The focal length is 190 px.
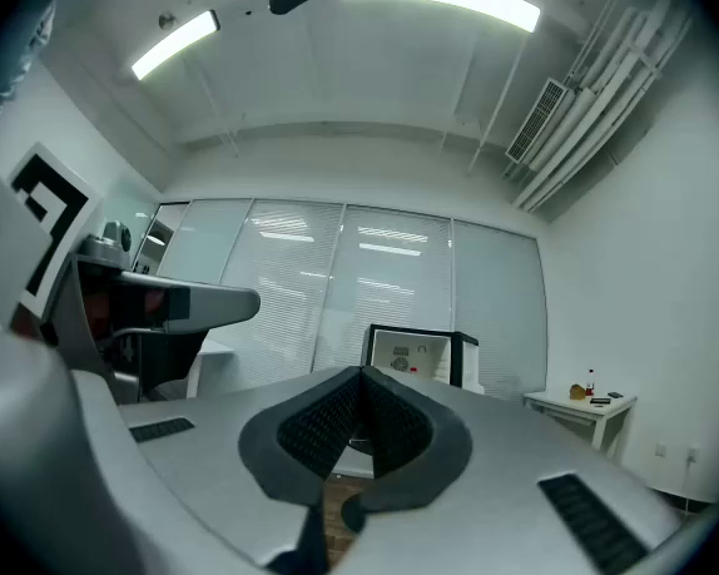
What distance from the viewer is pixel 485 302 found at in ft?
4.931

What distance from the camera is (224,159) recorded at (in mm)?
2105

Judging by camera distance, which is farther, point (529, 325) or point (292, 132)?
point (292, 132)

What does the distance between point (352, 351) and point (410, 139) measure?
257.6 cm

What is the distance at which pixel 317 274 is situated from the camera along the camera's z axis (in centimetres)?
162.1

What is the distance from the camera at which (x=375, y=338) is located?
850 mm

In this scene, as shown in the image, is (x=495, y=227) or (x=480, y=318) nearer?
(x=480, y=318)

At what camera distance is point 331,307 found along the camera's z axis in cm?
155.5

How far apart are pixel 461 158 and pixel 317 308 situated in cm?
244.9

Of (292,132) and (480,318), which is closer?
(480,318)

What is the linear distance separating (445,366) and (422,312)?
2.274 feet

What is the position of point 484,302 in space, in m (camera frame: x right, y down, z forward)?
(1.109, 0.148, 1.503)

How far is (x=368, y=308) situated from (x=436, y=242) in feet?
2.907

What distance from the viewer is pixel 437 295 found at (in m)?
1.541

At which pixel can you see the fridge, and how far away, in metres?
[407,350], 1.037 metres

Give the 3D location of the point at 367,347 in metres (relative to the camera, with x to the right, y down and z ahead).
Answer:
(0.037, 0.277, 0.851)

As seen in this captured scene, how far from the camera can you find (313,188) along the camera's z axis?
6.107ft

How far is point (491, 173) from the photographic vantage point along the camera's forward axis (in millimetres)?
1823
